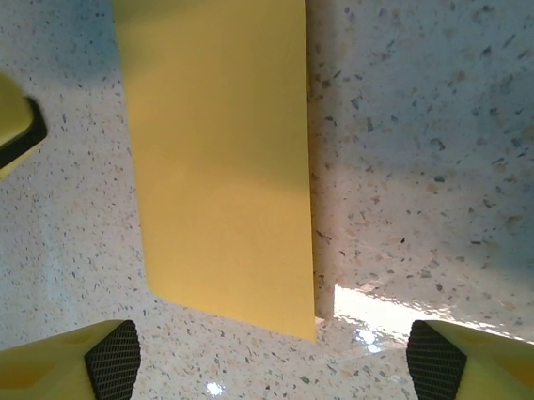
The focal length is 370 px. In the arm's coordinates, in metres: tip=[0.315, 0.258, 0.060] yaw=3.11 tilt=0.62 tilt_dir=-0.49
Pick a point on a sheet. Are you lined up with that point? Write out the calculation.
Sheet: pixel (220, 152)
Spot straight below the gripper: (348, 271)
Gap right in the image: about -0.058 m
Gap up in the image: about 0.042 m
Image right, in the arm's axes = (cos(yaw), sin(yaw)) = (cos(3.11), sin(3.11)) = (-1.000, 0.032)
Image up, in the arm's axes = (-sin(yaw), cos(yaw)) = (-0.032, -1.000)
Move = gap right * image right + gap up * image up = -0.058 * (-1.000, 0.032) + 0.042 * (-0.032, -1.000) = (0.057, -0.044) m
Target = tip + move = (0.315, 0.258) + (0.057, -0.044) = (0.372, 0.214) m
Length of the move = sqrt(0.057^2 + (-0.044)^2) = 0.072 m
Lined up (within 0.02 m)? 0.072 >= 0.02, so no
